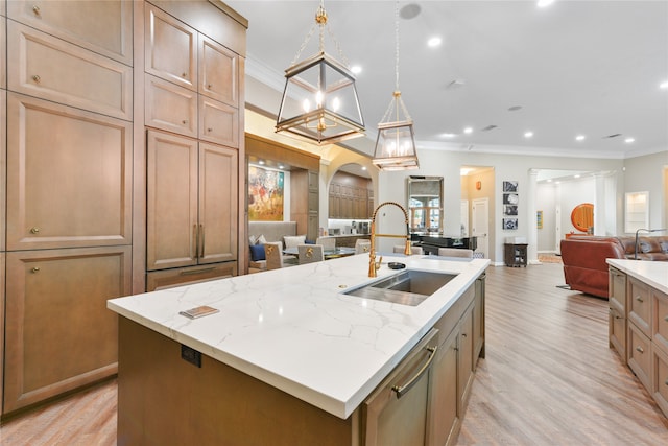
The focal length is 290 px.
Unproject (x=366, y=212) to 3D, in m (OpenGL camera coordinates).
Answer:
(1.18, 0.37, -10.45)

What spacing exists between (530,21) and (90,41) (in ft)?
12.7

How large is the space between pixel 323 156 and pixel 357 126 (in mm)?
5998

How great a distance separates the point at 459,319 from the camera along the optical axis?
5.19ft

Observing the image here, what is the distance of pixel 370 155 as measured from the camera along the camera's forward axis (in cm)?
670

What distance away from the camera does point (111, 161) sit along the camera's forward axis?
2.05 metres

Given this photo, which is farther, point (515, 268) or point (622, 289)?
point (515, 268)

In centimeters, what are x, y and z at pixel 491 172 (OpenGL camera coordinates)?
(454, 145, -843)

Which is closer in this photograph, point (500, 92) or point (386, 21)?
point (386, 21)

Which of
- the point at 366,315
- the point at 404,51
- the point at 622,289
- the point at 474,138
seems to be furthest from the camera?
the point at 474,138

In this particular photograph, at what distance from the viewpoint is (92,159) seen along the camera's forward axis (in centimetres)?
197

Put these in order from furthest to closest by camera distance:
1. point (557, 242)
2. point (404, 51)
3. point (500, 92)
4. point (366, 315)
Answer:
point (557, 242) → point (500, 92) → point (404, 51) → point (366, 315)

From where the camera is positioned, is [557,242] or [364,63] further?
[557,242]

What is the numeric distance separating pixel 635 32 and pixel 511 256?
5823 mm

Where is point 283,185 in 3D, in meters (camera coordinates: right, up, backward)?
(-1.29, 0.96, -7.42)

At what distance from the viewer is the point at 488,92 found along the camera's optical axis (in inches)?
184

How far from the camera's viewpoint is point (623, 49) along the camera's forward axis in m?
3.47

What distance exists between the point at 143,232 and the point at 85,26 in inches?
55.3

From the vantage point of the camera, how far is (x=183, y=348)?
1.01 meters

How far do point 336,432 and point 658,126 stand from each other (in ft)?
30.3

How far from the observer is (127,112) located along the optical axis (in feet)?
6.91

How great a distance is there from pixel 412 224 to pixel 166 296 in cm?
676

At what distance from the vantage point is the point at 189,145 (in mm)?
2459
